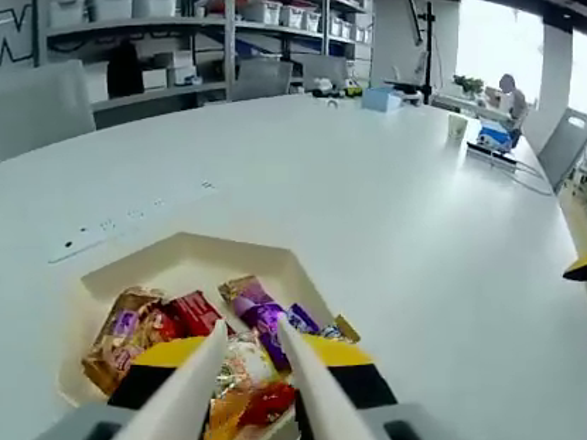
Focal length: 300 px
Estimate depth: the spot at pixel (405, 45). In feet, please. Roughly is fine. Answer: 15
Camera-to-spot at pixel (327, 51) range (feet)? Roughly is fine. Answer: 11
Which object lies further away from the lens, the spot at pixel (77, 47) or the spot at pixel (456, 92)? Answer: spot at pixel (456, 92)
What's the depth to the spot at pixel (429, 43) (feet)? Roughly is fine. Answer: 5
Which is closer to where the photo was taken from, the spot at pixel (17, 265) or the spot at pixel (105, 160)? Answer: spot at pixel (17, 265)
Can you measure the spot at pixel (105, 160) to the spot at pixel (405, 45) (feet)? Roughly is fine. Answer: 18
